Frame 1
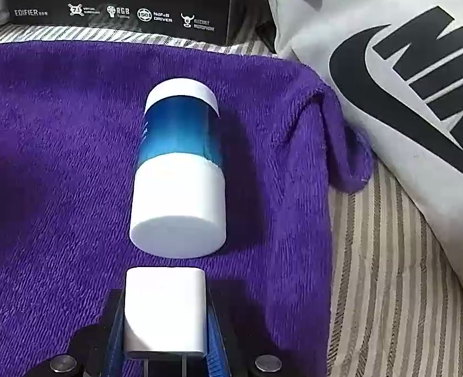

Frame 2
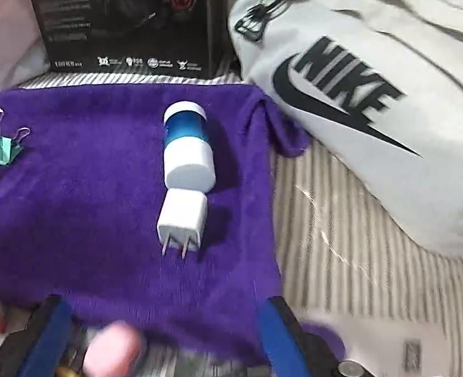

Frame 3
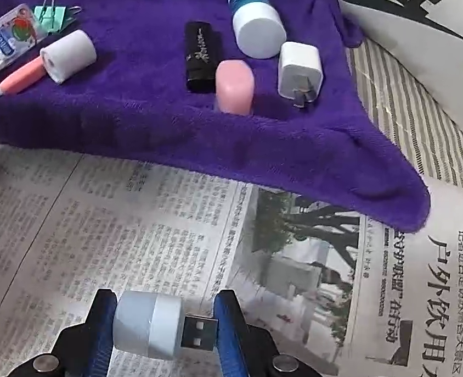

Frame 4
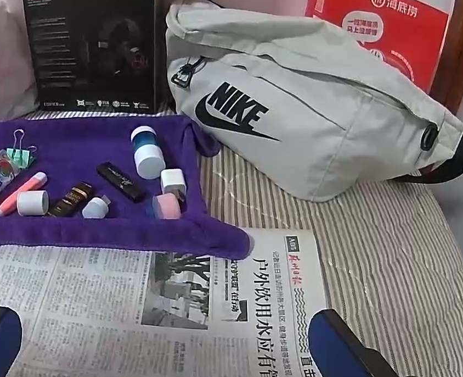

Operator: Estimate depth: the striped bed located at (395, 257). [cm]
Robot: 38.4 centimetres
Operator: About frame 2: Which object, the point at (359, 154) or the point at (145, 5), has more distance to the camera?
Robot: The point at (145, 5)
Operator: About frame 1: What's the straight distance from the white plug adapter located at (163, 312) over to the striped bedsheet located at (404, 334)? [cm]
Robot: 11.4 centimetres
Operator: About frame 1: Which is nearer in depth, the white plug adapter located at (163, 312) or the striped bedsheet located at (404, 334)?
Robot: The white plug adapter
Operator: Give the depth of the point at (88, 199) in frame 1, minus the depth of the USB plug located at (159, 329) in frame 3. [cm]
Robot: 4.7 centimetres
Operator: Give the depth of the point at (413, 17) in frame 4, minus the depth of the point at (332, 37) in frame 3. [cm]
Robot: 22.7 centimetres
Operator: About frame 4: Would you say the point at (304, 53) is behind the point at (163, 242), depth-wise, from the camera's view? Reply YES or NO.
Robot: YES
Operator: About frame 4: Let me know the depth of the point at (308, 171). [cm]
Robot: 40.2 centimetres
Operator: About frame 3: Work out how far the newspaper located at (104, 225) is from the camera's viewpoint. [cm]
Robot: 15.7 centimetres
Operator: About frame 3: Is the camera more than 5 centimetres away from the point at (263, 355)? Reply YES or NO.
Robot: YES
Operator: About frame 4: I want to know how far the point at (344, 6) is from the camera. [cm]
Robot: 43.2 centimetres
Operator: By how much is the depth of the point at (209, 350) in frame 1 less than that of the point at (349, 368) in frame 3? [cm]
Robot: 3.4 centimetres
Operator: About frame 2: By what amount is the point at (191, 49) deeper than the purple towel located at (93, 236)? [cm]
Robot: 12.3 centimetres
